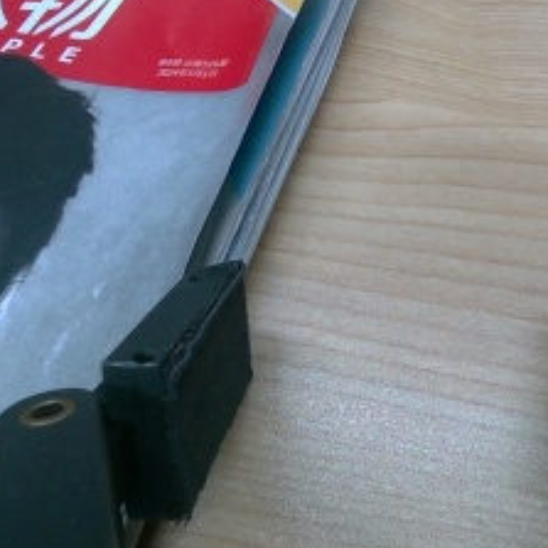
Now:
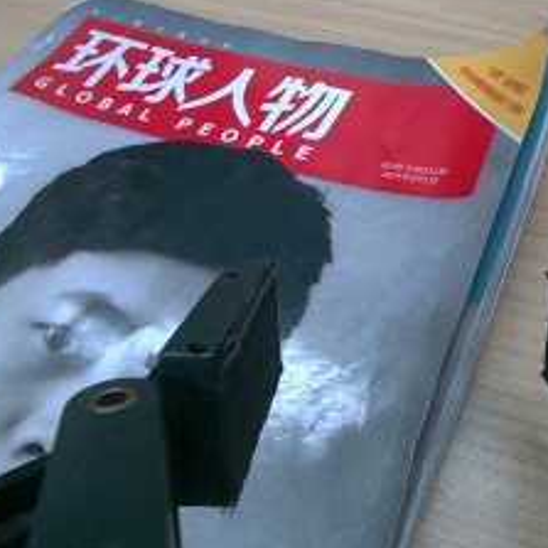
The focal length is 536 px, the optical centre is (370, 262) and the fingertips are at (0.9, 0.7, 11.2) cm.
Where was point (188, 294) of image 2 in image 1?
out of view
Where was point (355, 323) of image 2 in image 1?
[112, 235]
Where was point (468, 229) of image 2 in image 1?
[238, 119]
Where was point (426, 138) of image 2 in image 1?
[210, 31]
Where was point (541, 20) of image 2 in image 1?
out of view
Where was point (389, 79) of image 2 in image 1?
out of view
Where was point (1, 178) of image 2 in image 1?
out of view
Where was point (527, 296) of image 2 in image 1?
[318, 193]
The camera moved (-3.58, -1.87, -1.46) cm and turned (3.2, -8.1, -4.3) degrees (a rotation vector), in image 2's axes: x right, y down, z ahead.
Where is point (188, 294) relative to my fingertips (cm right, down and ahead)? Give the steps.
Match in image 1: out of view, so can't triangulate
Depth by eye ~ 14.9 cm
Right of the camera = (x - centre x) * depth / focal length = (188 - 370) * 14.9 / 536 = -5.1 cm
Down from the camera = (y - centre y) * depth / focal length = (294 - 262) * 14.9 / 536 = 0.9 cm
Offset = (right, down, depth) - fingertips = (-5.1, 0.9, 14.9) - (0.9, 0.7, 11.2) = (-6.0, 0.2, 3.7) cm
If I closed now, would that point be between the fingertips? no
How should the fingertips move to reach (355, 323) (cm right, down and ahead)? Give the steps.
Match in image 1: (112, 235)
Lens distortion: small
With the camera's turn undone = (112, 235) rotated by (-3.2, 8.1, 4.3) degrees = (202, 250)
Shift in x = 202 - 355 = -153 px
Pixels from centre = 202 - 370 = -168 px
Depth = (focal length * move right - pixels from centre * move ahead) / shift = (536 * (-3.58) - (-168) * (-1.46)) / (-153) = (-1918.88 - 245.28) / (-153) = -2164.16 / (-153) = 14.1 cm
Right of the camera = (x - centre x) * depth / focal length = (355 - 370) * 14.1 / 536 = -0.4 cm
Down from the camera = (y - centre y) * depth / focal length = (323 - 262) * 14.1 / 536 = 1.6 cm
Offset = (right, down, depth) - fingertips = (-0.4, 1.6, 14.1) - (0.9, 0.7, 11.2) = (-1.3, 0.9, 2.9) cm
If I closed now, would that point be between the fingertips? no
